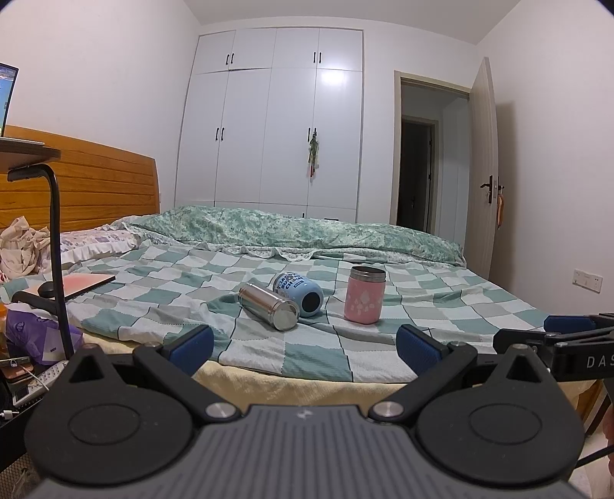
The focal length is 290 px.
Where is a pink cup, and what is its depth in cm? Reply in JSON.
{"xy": [363, 294], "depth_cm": 57.9}
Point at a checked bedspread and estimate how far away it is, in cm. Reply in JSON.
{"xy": [161, 295], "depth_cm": 63.6}
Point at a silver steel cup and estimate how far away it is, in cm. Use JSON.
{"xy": [268, 306], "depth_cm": 53.6}
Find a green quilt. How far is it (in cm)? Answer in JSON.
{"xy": [299, 230], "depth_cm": 139.3}
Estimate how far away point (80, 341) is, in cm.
35.4
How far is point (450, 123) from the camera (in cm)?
316.4
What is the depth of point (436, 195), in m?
3.39
